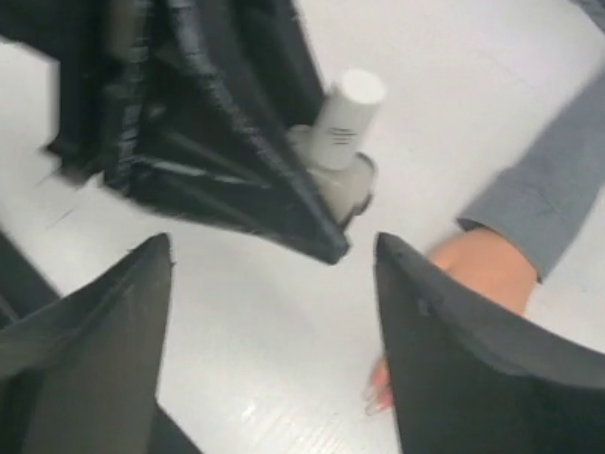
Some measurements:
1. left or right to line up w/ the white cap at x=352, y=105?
Right
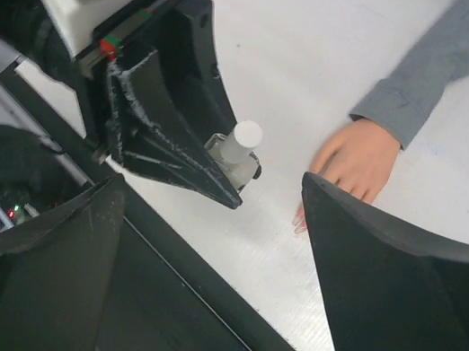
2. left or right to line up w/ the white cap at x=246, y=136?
Right
